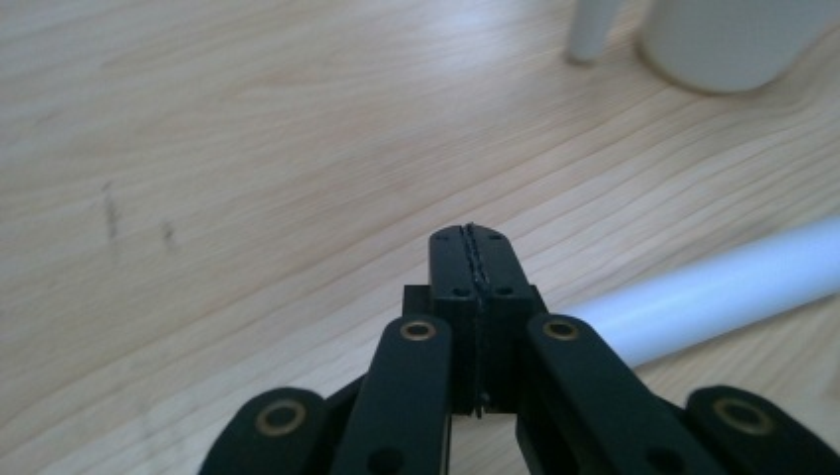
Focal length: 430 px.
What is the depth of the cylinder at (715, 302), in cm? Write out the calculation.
Physical span ≈ 2.5 cm
Endpoints: (700, 261), (726, 332)
Span in pixels = √((726 − 700)² + (332 − 261)²) = 76 px
Distance = focal length × physical span / span in pixels = 430 × 2.5 / 76 = 14.1 cm
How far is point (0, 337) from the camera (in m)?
0.154
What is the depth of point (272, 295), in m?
0.161
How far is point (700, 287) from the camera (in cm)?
14.3
